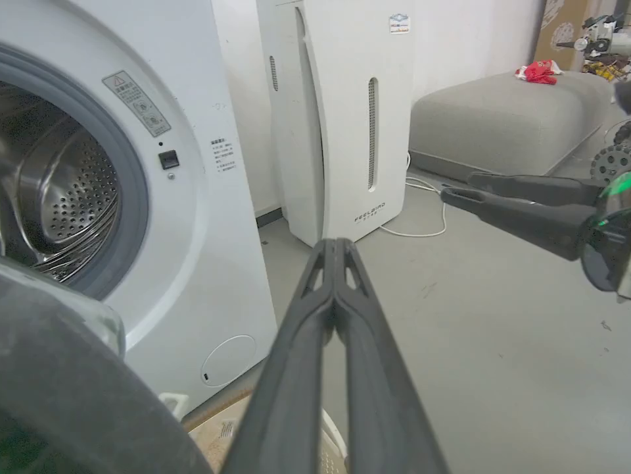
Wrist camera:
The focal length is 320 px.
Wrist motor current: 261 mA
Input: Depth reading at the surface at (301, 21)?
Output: 64.4 cm.
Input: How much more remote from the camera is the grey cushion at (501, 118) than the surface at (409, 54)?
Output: 26.9 cm.
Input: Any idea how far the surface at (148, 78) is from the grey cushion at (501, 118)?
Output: 114.1 cm.
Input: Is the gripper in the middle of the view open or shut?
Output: It is closed, with its fingertips together.
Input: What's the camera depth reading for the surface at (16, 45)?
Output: 30.3 cm.
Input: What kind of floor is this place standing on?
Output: It is a smooth, plain grey floor indoors.
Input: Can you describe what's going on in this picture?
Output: A robot gripper points forward over a plain grey floor, with an open front-loading washing machine on the left and a tall white appliance standing by the wall. A grey upholstered seat with something red and white on it is in the background. Another dark two-fingered gripper reaches in from the right.
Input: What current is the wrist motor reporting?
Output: 261 mA
